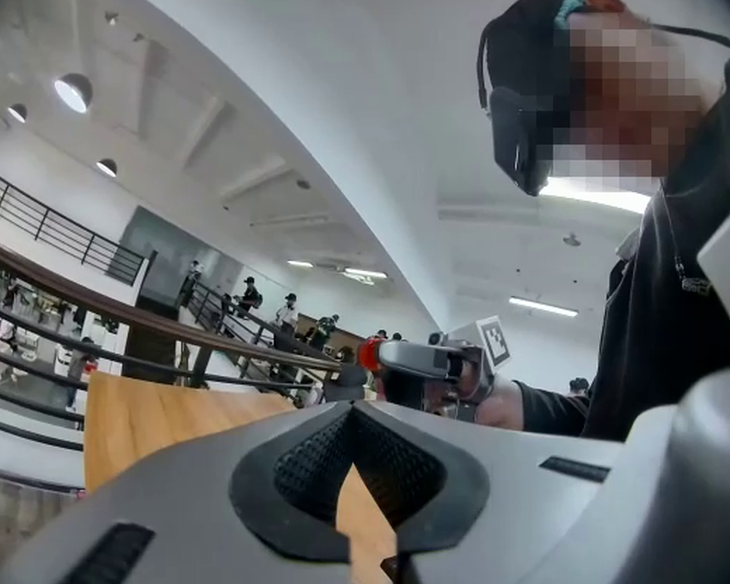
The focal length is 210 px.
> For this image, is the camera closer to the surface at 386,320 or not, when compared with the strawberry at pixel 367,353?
No
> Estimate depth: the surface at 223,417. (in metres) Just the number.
0.60
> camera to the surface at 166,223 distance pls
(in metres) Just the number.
3.58
